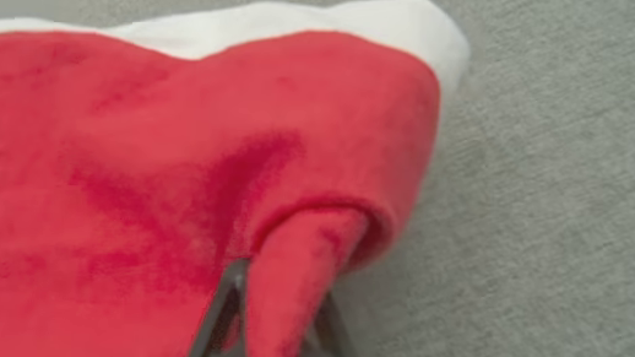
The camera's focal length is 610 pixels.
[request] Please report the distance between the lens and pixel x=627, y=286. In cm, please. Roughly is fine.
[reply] I'd say 13 cm.
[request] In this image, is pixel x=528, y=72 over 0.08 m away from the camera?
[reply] Yes.
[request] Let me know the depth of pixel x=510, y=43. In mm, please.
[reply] Around 187 mm.
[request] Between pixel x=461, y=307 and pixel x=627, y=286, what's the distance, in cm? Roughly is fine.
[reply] Just about 3 cm.
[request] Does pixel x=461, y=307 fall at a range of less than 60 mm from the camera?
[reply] No.
